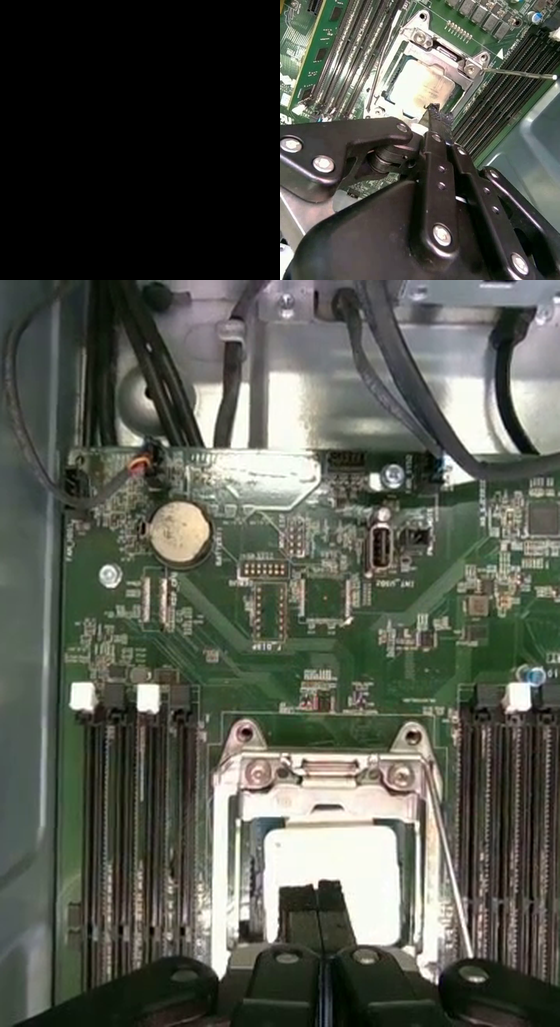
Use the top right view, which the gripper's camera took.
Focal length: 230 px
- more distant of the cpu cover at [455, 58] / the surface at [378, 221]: the cpu cover at [455, 58]
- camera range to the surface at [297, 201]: 67 mm
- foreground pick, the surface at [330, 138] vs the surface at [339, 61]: the surface at [330, 138]
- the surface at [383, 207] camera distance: 72 mm
